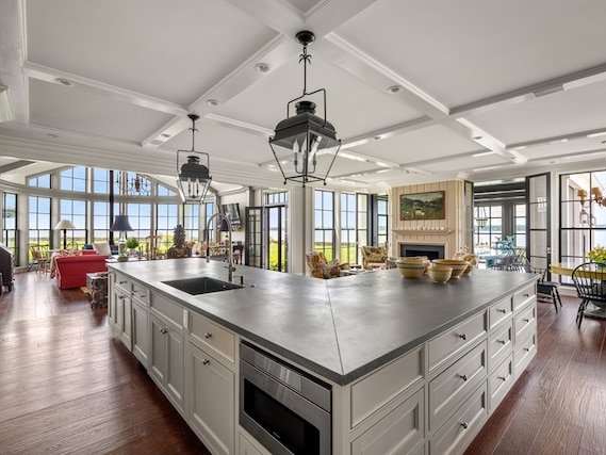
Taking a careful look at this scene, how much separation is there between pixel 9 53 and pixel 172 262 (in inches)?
95.4

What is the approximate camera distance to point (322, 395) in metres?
1.07

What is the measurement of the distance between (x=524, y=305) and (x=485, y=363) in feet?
3.30

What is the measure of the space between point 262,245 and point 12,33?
7.07 metres

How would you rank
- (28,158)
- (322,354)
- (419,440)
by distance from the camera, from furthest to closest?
(28,158) → (419,440) → (322,354)

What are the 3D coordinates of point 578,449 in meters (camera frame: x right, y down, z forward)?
(1.66, 1.33, 1.88)

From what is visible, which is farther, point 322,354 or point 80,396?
point 80,396

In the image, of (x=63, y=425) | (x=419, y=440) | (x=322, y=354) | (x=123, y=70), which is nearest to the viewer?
(x=322, y=354)

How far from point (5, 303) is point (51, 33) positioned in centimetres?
553

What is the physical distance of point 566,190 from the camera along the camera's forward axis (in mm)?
6323

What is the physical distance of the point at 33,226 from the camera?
32.5 ft

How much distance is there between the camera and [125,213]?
1181 cm

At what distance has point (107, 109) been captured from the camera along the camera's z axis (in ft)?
11.1

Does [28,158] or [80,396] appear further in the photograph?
[28,158]

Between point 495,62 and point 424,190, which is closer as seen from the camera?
point 495,62

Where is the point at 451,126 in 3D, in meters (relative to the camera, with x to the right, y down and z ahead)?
(1.74, -1.19, 3.70)

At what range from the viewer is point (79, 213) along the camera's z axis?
35.8 feet

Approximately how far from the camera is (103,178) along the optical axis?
11.4 meters

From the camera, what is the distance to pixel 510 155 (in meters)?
5.24

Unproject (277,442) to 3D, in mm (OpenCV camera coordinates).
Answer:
(-99, 841, 1237)

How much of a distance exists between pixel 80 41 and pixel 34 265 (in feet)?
34.1

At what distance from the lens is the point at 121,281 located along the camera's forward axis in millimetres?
3281

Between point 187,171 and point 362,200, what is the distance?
24.5 ft
